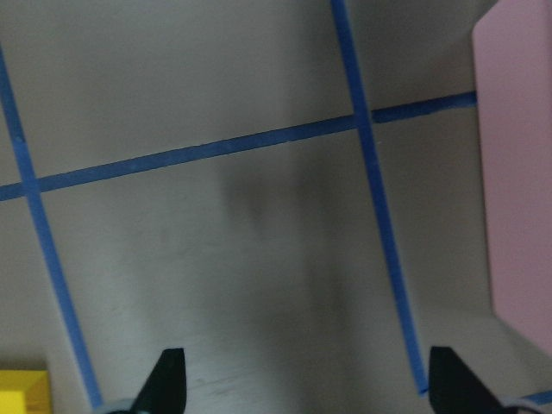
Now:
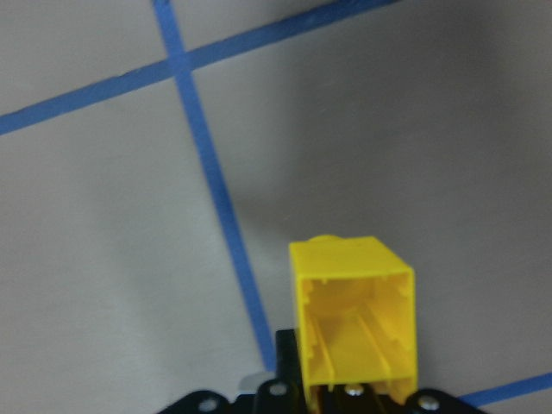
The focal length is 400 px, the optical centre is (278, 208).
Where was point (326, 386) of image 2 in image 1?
on the gripper
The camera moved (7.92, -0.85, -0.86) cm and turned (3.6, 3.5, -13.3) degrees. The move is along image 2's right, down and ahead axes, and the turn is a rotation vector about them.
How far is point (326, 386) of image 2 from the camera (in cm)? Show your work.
Same point in image 1: it moves with the camera, so can't triangulate
Depth by eye ≈ 12.5 cm
